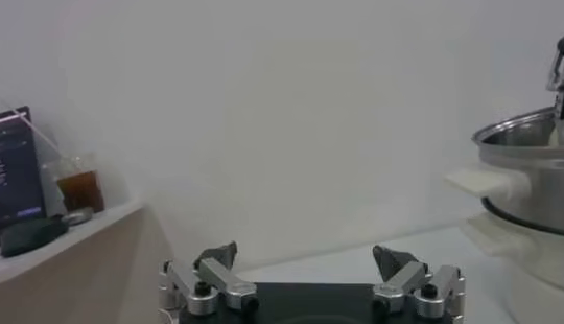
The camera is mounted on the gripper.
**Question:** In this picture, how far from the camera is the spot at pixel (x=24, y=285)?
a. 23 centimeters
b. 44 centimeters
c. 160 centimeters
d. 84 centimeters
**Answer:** d

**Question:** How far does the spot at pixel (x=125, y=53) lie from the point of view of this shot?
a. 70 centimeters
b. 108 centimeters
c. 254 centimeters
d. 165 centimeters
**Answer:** a

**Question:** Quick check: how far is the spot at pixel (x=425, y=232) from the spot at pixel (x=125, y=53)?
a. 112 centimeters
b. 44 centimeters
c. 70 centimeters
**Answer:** c

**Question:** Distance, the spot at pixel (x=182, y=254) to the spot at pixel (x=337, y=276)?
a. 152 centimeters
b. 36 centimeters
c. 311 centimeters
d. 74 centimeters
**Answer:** b

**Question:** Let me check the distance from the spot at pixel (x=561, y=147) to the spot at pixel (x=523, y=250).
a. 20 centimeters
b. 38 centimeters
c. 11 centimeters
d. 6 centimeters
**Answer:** c

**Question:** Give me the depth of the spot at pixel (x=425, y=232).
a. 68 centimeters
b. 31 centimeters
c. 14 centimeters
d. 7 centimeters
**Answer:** a

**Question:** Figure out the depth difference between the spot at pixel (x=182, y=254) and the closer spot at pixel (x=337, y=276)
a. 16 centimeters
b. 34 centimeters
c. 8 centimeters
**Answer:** a

